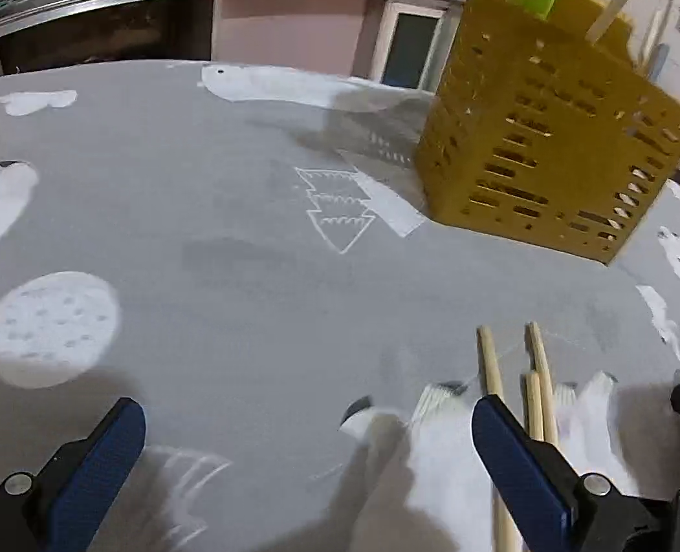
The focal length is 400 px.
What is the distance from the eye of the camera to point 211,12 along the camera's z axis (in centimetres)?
76.4

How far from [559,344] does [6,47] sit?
3.479ft

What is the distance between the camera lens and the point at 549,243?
0.773 ft

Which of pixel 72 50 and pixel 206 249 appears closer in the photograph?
pixel 206 249

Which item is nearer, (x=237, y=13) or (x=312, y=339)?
(x=312, y=339)

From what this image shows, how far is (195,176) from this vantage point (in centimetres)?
20.1

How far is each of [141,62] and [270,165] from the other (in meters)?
0.197

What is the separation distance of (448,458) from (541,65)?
17.5 cm

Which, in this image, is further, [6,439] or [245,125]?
[245,125]

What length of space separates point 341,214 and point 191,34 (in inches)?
36.86

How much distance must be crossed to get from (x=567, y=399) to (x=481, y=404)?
86 mm

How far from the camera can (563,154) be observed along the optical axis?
18.7 cm

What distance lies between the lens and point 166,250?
0.165 m

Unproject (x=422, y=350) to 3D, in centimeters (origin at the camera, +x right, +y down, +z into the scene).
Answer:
(3.5, 3.1, 16.3)

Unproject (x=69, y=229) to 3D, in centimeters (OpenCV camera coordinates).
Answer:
(-12.8, -2.3, 15.9)

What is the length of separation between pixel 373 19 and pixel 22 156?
123.6 centimetres

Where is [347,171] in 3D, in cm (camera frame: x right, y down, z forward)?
(0.5, -6.2, 23.2)

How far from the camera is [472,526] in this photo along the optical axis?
0.381 ft

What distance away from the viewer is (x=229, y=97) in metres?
0.262

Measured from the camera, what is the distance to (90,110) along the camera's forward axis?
229 mm

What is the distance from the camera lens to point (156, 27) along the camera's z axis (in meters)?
0.762

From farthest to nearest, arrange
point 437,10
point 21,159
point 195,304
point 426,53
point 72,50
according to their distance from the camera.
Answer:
point 426,53
point 437,10
point 72,50
point 21,159
point 195,304

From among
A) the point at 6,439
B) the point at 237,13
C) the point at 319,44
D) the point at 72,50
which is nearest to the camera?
the point at 6,439
